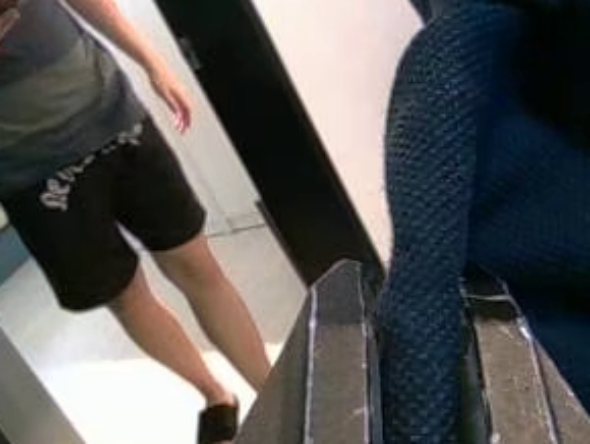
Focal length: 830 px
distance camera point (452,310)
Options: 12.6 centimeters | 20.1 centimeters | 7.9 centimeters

7.9 centimeters

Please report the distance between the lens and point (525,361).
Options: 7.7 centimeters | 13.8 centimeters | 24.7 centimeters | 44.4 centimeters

7.7 centimeters

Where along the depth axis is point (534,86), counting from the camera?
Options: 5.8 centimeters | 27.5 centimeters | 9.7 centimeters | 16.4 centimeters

9.7 centimeters

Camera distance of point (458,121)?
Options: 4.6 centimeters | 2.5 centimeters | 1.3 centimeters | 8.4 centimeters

8.4 centimeters

